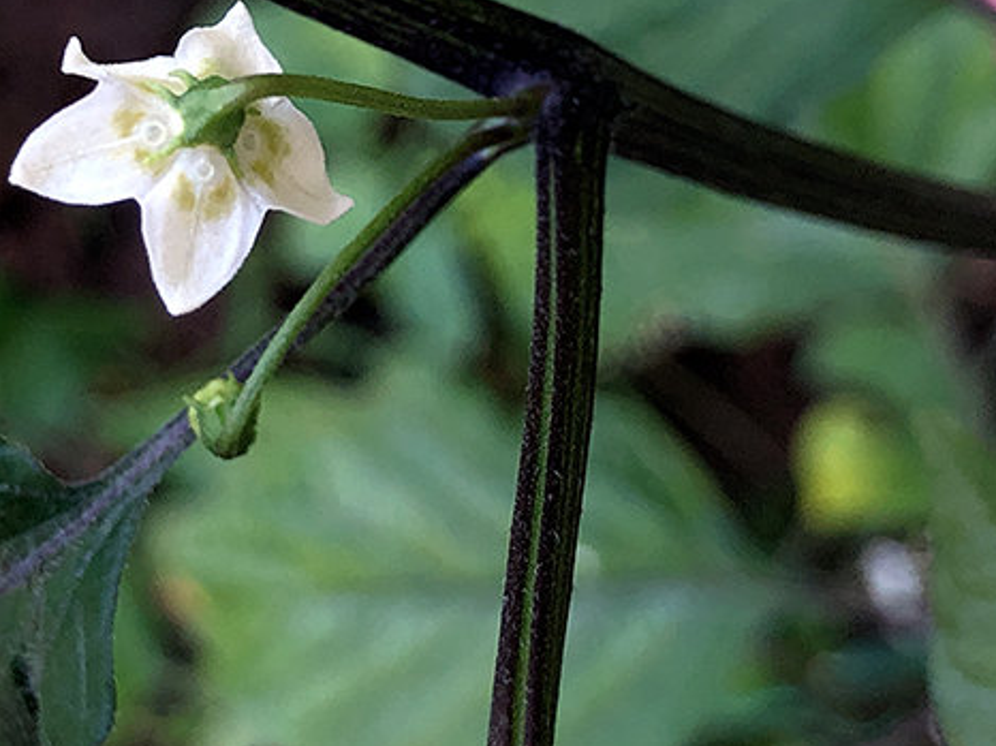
1. 40 mm of clearance, enough for the white pepper flower near (180, 161)?
yep
2. The blurred green leaf near (422, 576) or the white pepper flower near (180, 161): which one is farther away from the camera?
Of the blurred green leaf near (422, 576) and the white pepper flower near (180, 161), the one with the larger depth is the blurred green leaf.
3. Please work out how wide the horizontal stem near (381, 99) is.
To grasp the horizontal stem near (381, 99), the gripper must open about 1 mm.
4. Before I go further, how long is the green stem segment near (242, 398)?
The object referred to as the green stem segment near (242, 398) is roughly 23 mm long.
